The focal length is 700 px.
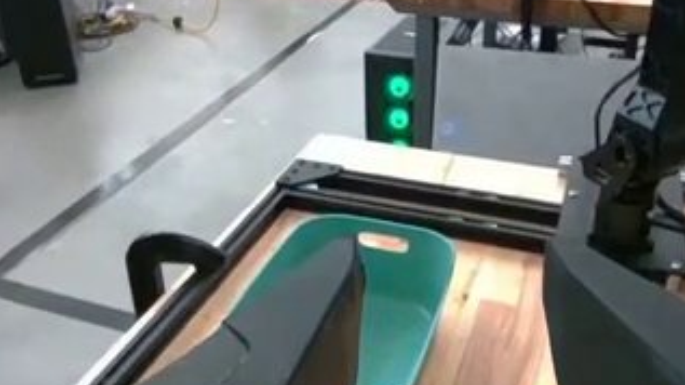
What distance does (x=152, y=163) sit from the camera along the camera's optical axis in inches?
111.57

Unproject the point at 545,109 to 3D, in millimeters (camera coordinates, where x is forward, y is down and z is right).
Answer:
(1610, -196, 479)

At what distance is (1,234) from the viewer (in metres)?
2.433

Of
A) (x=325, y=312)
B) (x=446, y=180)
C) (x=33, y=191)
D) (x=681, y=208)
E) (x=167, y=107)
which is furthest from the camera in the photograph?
(x=167, y=107)

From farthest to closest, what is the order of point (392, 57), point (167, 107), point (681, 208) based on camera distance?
point (167, 107), point (392, 57), point (681, 208)

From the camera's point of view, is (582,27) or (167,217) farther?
(167,217)

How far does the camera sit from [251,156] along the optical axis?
9.363 feet

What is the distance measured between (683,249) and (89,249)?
2.021 meters

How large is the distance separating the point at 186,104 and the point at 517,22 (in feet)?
6.583

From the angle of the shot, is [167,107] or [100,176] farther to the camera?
[167,107]

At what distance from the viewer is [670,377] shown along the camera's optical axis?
0.065 meters

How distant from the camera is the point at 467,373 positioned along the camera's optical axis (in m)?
0.582

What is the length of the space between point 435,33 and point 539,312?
1.265 m

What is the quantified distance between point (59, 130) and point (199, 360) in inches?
130.04

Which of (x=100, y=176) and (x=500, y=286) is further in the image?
(x=100, y=176)

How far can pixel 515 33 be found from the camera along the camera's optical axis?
166.5 centimetres

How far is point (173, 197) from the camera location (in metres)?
2.590

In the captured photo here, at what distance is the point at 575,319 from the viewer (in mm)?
88

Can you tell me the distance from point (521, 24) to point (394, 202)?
1.036 m

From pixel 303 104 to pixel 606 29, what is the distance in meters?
1.873

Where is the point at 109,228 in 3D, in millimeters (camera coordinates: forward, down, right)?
(2432, 116, -779)

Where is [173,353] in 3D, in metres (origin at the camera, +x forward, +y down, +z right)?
(0.615, 0.136, -0.141)

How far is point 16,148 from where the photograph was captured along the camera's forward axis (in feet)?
9.818
